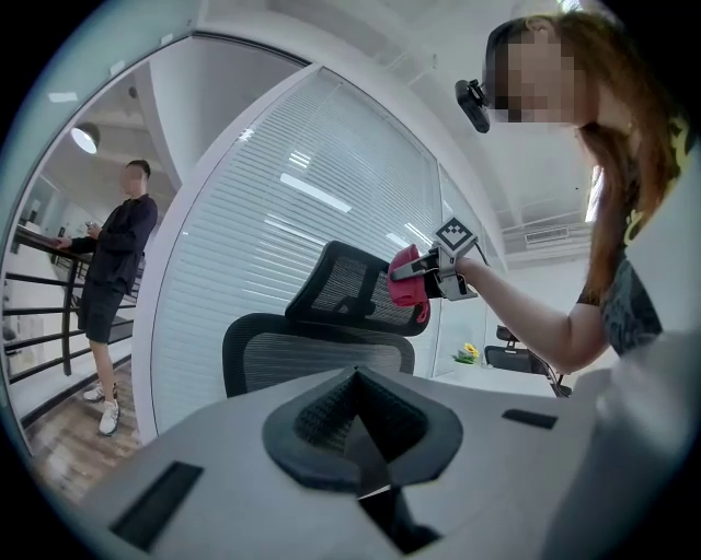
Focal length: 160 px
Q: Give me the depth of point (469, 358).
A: 70.8 cm
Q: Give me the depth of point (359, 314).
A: 35.0 cm
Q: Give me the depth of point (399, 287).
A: 35.4 cm
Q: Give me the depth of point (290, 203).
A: 44.7 cm
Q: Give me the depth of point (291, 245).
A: 43.9 cm
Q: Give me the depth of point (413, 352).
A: 51.0 cm
